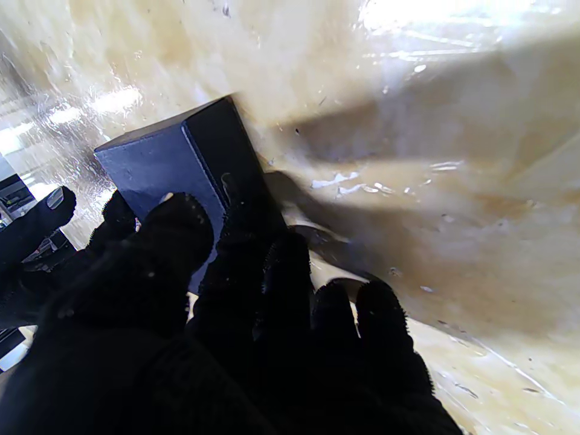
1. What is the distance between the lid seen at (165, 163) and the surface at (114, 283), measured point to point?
Approximately 0.089 m.
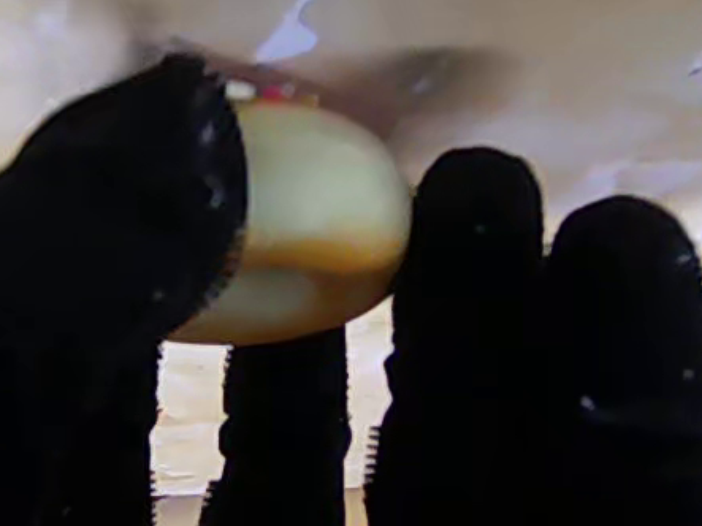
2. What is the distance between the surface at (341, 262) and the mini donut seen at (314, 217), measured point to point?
Approximately 0.008 m.
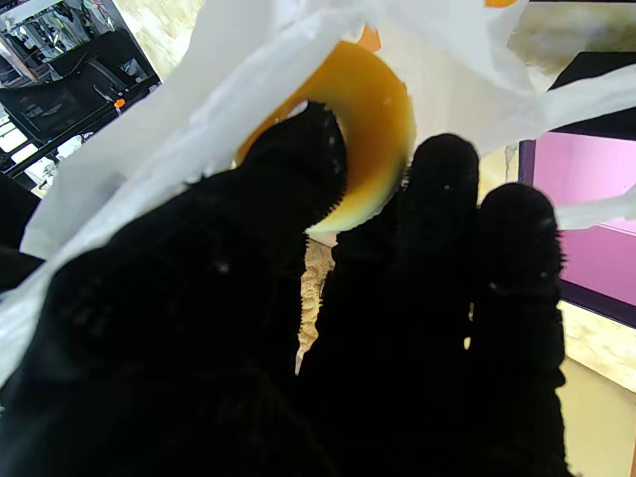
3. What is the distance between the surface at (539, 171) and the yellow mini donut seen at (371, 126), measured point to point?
Approximately 0.159 m.
